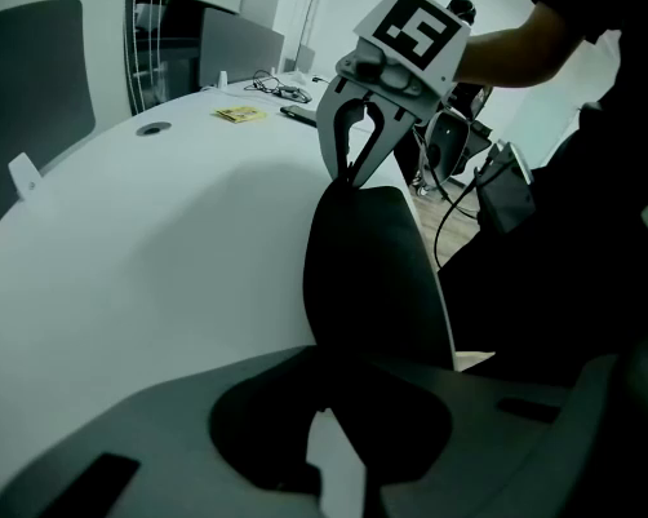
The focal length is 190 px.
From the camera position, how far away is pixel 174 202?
0.556 feet

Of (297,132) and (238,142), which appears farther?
(297,132)

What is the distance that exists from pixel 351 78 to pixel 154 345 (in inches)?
10.55

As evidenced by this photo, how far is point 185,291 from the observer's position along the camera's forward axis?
0.127 meters

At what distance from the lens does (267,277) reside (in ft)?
0.509

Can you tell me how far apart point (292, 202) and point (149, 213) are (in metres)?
0.154

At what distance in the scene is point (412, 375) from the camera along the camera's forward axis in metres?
0.066

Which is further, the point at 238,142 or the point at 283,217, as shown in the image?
the point at 238,142

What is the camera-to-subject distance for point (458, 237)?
1.937 m

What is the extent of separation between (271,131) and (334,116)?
223 millimetres

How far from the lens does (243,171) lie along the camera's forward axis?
0.227m

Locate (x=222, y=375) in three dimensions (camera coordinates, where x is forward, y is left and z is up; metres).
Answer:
(0.063, 0.038, -0.045)

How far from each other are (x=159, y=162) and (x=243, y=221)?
172 mm

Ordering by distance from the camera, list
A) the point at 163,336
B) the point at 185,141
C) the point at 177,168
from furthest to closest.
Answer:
the point at 185,141 > the point at 177,168 > the point at 163,336

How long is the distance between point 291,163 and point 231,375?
0.910ft

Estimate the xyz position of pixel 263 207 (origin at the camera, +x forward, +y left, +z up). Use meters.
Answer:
(0.200, 0.065, 0.056)

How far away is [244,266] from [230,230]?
4.3 centimetres

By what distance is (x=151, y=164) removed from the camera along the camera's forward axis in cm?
19.0

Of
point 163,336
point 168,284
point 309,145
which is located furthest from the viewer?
point 309,145

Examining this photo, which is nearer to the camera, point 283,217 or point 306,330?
point 306,330

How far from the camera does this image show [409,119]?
0.149 meters

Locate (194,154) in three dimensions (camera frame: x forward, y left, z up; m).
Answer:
(0.224, 0.186, 0.148)

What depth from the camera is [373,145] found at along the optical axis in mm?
171
